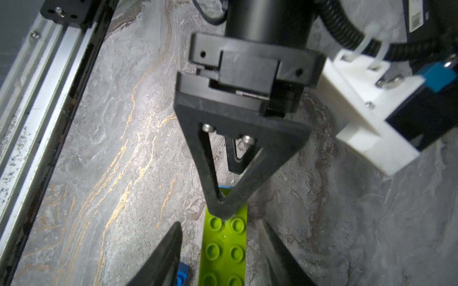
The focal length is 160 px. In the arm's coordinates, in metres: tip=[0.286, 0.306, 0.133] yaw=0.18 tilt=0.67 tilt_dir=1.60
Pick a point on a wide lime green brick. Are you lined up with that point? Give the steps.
Wide lime green brick: at (222, 252)
Where the gripper would land if lowered vertically: (219, 221)
Gap right in the image ≈ 0.003 m
Gap up in the image ≈ -0.019 m
Image right, in the arm's axes = (cos(yaw), sin(yaw)) = (cos(0.18), sin(0.18)) = (0.984, 0.179)
Image up, in the arm's axes = (-sin(yaw), cos(yaw)) = (-0.179, 0.984)
Move = gap right × image right + gap up × image up = 0.003 × (0.984, 0.179) + (-0.019) × (-0.179, 0.984) = (0.006, -0.018) m
Goal = tip + move = (0.286, 0.306) + (0.006, -0.018) = (0.292, 0.288) m
Length of the move = √(0.006² + (-0.018)²) = 0.019 m
Lined up (within 0.02 m)? 0.019 < 0.02, so yes
